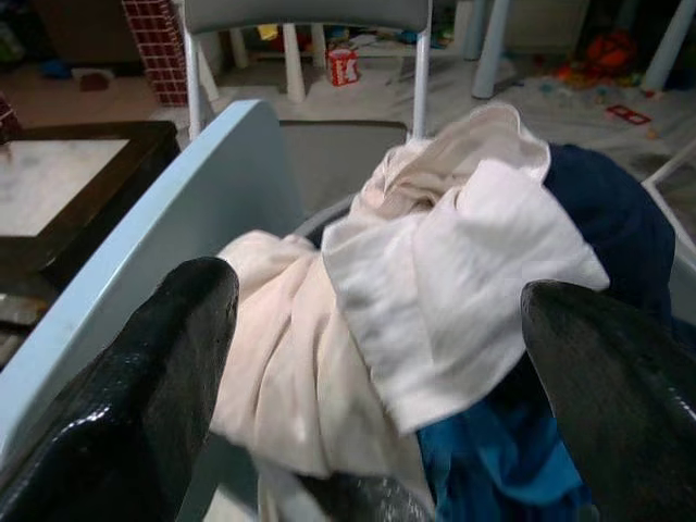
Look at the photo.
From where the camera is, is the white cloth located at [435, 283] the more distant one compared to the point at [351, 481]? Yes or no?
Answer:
No.
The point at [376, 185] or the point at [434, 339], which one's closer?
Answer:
The point at [434, 339].
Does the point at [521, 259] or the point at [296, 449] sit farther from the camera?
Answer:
The point at [296, 449].
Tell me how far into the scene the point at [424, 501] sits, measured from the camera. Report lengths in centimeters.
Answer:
20.0cm.
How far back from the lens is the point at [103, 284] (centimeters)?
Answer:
25.4cm.
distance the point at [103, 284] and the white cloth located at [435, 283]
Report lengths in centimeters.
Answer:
19.6cm.
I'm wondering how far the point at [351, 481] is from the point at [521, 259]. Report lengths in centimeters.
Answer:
15.4cm.
